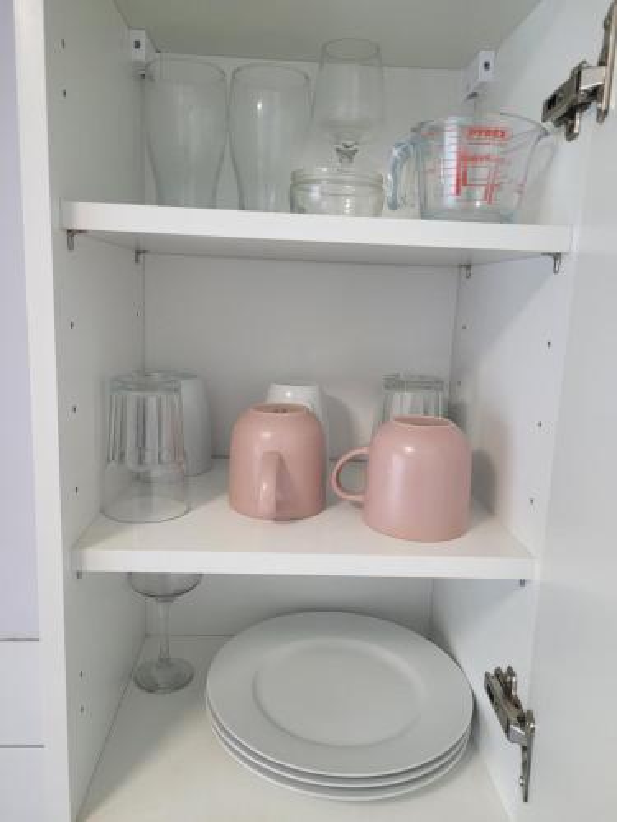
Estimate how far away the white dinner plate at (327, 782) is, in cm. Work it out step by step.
Edge pixels: (216, 736), (468, 743)
Physical span ≈ 27.3 cm
Span in pixels = √((468 - 216)² + (743 - 736)²) = 252 px
Focal length ≈ 610 px
Distance = focal length · physical span / span in pixels = 610 · 27.3 / 252 = 66.1 cm
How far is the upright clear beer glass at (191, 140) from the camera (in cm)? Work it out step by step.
Edge pixels: (186, 57), (186, 206)
Physical span ≈ 16.5 cm
Span in pixels = 206 - 57 = 149 px
Distance = focal length · physical span / span in pixels = 610 · 16.5 / 149 = 67.6 cm
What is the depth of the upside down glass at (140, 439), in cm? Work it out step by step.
Edge pixels: (142, 374), (141, 523)
Physical span ≈ 17.3 cm
Span in pixels = √((142 - 141)² + (523 - 374)²) = 149 px
Distance = focal length · physical span / span in pixels = 610 · 17.3 / 149 = 70.8 cm
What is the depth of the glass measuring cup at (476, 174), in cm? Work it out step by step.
Edge pixels: (390, 158), (545, 163)
Physical span ≈ 15.2 cm
Span in pixels = √((545 - 390)² + (163 - 158)²) = 155 px
Distance = focal length · physical span / span in pixels = 610 · 15.2 / 155 = 59.8 cm
